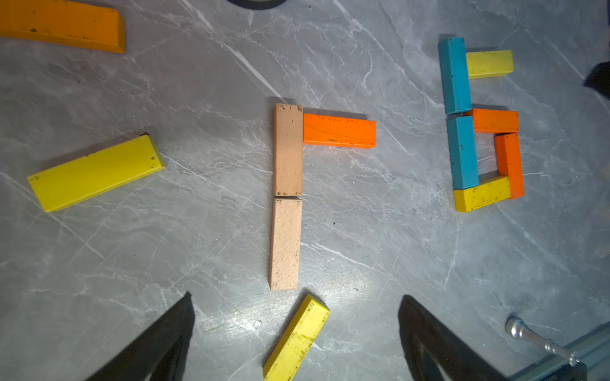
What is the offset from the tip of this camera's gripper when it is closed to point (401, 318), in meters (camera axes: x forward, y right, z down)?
(0.000, 0.046, 0.005)

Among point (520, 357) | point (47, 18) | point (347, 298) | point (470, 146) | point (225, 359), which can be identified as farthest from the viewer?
point (520, 357)

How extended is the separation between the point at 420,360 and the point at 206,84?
246 millimetres

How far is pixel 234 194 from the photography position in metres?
0.220

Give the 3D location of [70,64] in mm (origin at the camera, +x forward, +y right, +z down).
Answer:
(183, -195, -98)

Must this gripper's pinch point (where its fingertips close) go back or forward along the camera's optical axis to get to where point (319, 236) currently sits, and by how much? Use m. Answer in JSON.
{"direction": "forward", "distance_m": 0.150}

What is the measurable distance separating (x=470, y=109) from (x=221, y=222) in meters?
0.342

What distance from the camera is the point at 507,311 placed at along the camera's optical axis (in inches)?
13.05

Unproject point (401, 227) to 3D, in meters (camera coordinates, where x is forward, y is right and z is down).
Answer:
(0.275, 0.133, 0.048)

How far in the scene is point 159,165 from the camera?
190mm

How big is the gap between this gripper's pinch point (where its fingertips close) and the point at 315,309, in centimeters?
15.7

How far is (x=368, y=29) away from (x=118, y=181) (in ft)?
1.002

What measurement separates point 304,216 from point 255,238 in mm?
57

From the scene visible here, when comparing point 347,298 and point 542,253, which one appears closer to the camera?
point 347,298

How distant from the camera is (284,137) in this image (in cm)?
21.8

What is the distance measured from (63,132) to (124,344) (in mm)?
186

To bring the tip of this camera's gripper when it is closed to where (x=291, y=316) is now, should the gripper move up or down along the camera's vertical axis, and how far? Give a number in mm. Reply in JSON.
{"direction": "down", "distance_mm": 85}

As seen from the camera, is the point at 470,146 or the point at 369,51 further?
the point at 470,146

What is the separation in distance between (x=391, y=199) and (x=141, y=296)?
0.286 meters

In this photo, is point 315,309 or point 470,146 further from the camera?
point 470,146

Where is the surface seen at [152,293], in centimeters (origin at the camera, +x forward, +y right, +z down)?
(20.1, -13.8, 9.5)

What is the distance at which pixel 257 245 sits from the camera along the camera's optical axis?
0.745ft

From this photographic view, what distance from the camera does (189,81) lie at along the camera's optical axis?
20.7cm

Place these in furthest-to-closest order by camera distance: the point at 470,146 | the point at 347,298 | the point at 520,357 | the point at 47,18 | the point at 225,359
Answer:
the point at 520,357, the point at 470,146, the point at 347,298, the point at 225,359, the point at 47,18

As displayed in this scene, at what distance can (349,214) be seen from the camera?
0.254 m

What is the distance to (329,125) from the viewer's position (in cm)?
23.2

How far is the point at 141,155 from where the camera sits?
186mm
